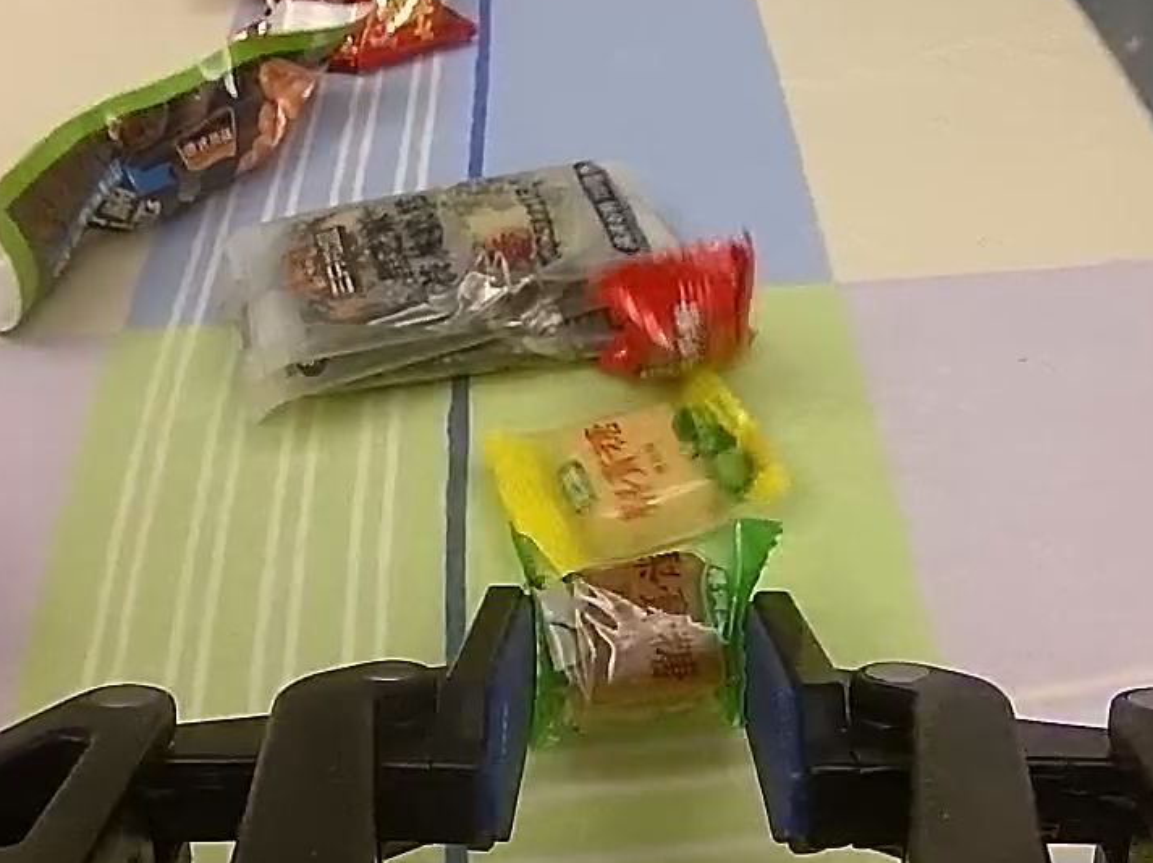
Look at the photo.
Query: depth of the red snack packet at column 671, row 303
Measure in cm. Roughly is fine.
Result: 20 cm
Query: Would the red snack packet at column 671, row 303 go between two walls 1 cm apart?
Result: no
